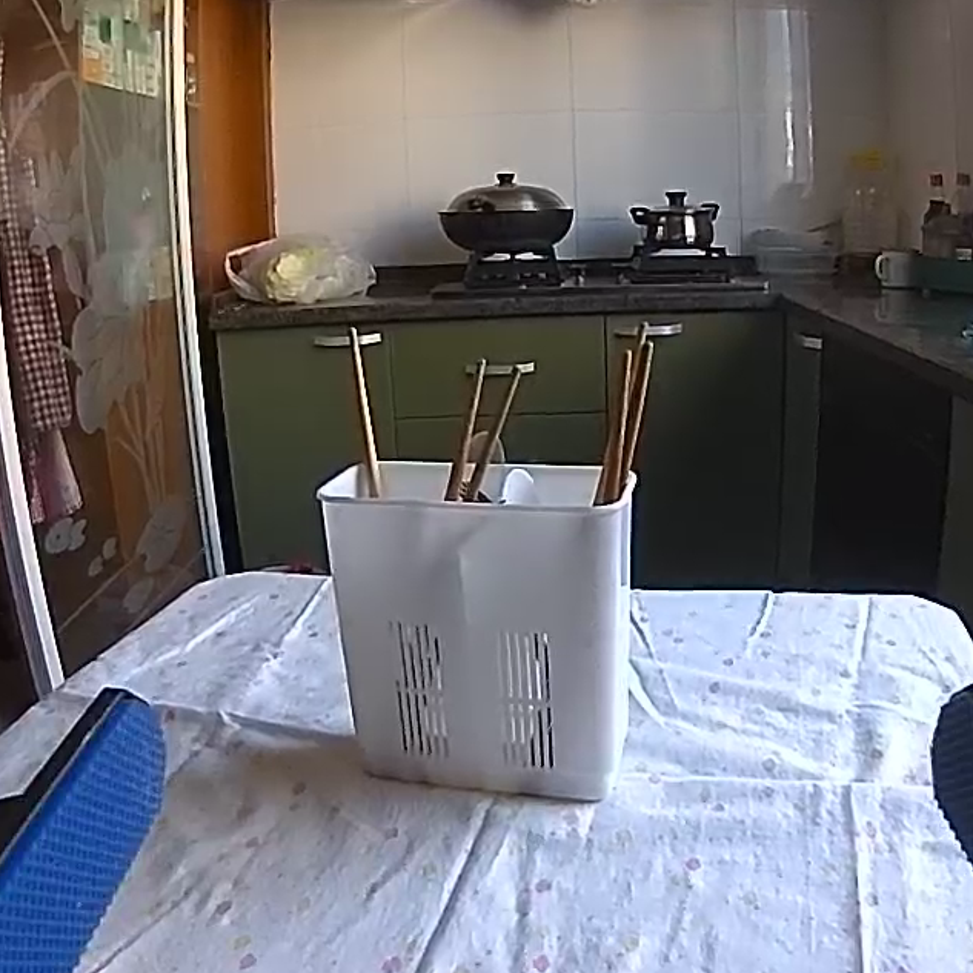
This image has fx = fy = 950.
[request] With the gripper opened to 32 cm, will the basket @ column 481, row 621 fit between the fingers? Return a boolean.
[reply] true
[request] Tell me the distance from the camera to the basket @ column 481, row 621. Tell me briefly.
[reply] Maybe 43.0 cm.
